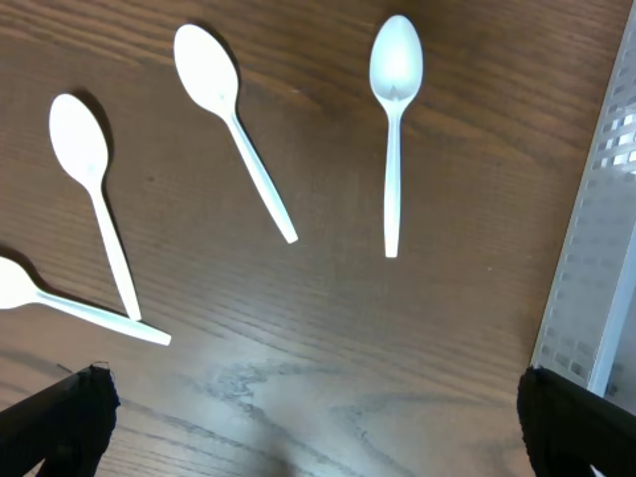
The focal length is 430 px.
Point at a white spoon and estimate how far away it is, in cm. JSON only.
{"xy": [77, 138], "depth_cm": 30.6}
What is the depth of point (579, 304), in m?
0.283
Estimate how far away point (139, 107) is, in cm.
31.4
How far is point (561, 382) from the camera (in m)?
0.082
